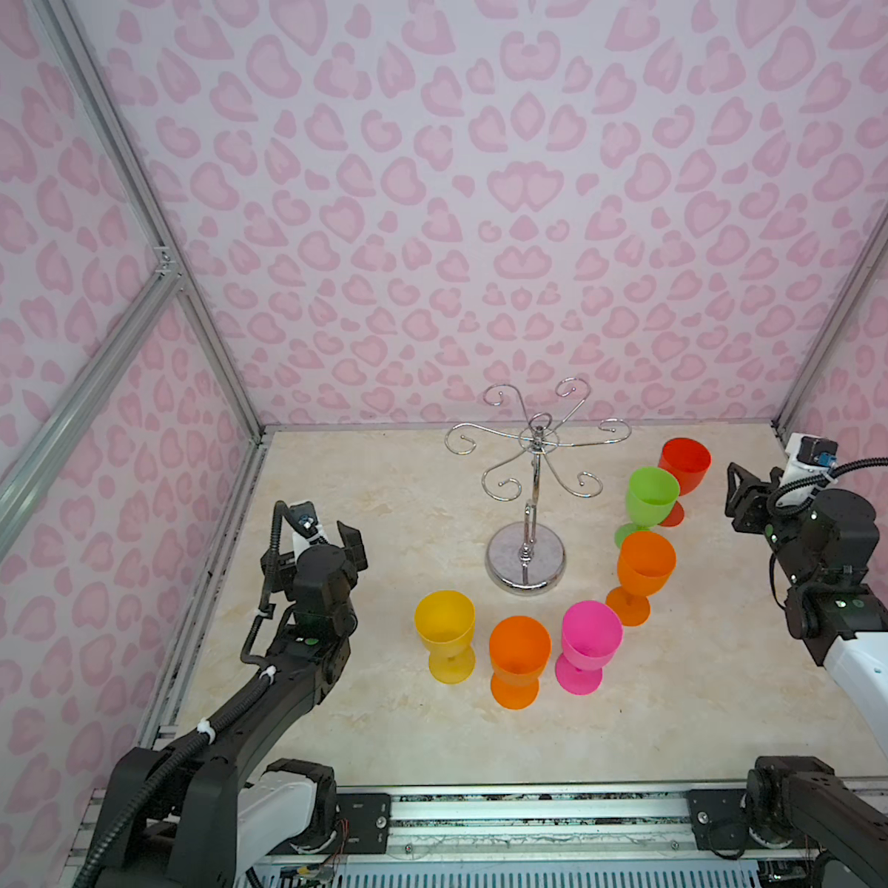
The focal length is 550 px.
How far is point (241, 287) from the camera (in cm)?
100.5
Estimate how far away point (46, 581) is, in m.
0.714
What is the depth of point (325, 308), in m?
1.042
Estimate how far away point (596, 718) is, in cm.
84.1
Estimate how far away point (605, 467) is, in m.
1.163
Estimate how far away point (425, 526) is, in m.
1.066
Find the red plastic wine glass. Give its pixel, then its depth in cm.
(689, 459), 95.7 cm
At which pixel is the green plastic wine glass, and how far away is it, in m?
(653, 493), 0.968 m
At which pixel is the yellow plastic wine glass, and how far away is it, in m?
(446, 627), 0.832 m
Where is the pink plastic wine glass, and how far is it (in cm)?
(592, 634), 78.4 cm
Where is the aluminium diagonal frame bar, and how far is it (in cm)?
(163, 282), 89.9 cm
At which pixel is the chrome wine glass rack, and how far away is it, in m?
(527, 556), 0.997 m
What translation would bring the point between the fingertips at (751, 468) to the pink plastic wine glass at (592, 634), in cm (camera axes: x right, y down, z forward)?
-22.3, 23.6, 0.6
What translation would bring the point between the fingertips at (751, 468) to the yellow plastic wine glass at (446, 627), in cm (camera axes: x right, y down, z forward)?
-43.3, 23.9, 5.4
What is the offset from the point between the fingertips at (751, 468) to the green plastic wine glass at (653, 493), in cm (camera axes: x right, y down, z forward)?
-8.1, 4.2, 19.0
